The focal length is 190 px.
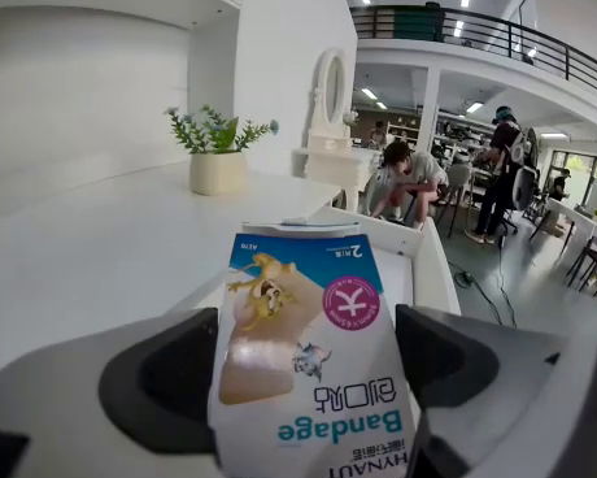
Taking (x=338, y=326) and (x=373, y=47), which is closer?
(x=338, y=326)

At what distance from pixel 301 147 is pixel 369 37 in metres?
3.746

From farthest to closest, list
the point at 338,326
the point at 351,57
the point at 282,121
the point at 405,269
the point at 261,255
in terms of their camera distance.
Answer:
the point at 351,57
the point at 282,121
the point at 405,269
the point at 261,255
the point at 338,326

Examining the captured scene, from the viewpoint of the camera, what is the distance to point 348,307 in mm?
99

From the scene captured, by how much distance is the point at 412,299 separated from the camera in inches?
12.73

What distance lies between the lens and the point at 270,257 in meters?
0.113

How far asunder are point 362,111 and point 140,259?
620.5cm

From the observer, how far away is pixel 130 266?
178mm

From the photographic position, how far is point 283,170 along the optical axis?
128.3 centimetres

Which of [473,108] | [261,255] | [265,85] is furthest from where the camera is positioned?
[473,108]

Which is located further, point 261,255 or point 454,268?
point 454,268

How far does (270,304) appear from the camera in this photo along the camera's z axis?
0.332 ft

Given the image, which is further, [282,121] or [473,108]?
[473,108]

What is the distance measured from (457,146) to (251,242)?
15.037ft

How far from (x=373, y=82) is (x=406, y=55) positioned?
70.35 inches

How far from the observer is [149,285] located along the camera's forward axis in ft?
0.536

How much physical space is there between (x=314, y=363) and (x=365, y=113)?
245.20 inches

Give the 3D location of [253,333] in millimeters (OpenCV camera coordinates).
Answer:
(-22, 47, 93)

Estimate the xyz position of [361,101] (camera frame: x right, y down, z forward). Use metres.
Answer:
(1.775, -3.838, 4.562)

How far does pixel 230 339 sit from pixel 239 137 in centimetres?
41.9

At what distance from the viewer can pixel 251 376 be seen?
0.081 m

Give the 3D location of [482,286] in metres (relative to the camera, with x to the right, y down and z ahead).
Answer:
(1.577, 0.459, 1.311)

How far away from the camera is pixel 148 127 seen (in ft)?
1.668
